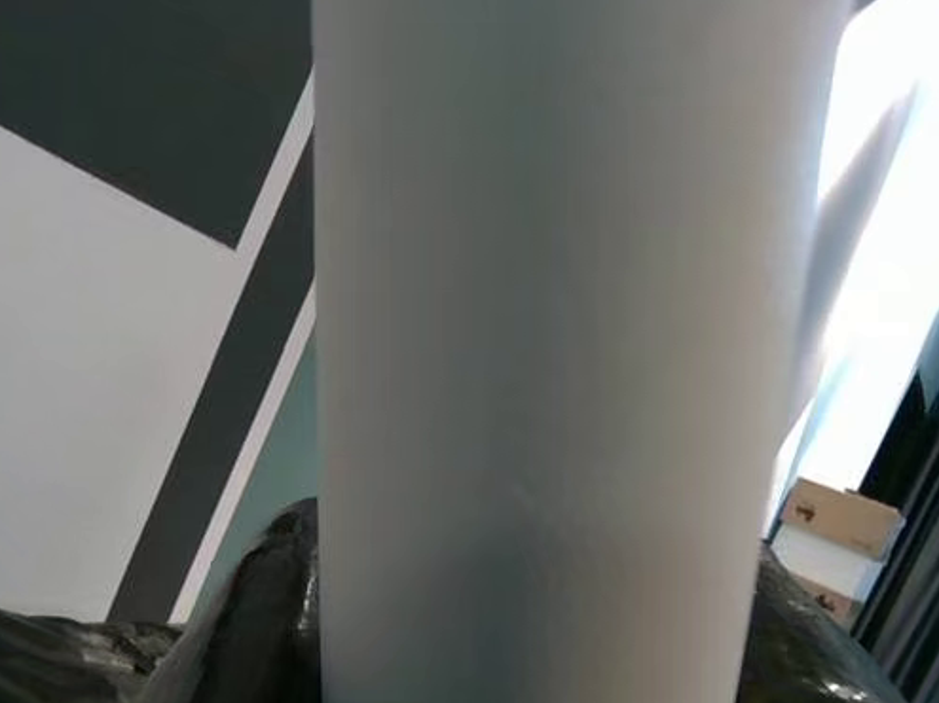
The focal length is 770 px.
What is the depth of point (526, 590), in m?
0.05
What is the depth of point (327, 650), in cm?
6.1
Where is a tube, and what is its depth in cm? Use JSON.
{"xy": [547, 459], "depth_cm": 5.3}
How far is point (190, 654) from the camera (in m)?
0.06
